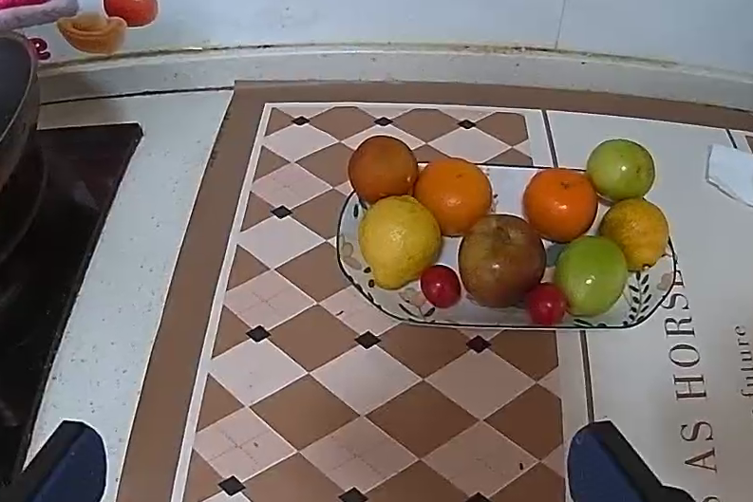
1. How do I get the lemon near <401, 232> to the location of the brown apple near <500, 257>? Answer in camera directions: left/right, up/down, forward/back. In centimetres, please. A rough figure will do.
7 centimeters right, then 2 centimeters down, then 2 centimeters back
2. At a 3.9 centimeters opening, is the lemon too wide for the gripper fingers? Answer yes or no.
yes
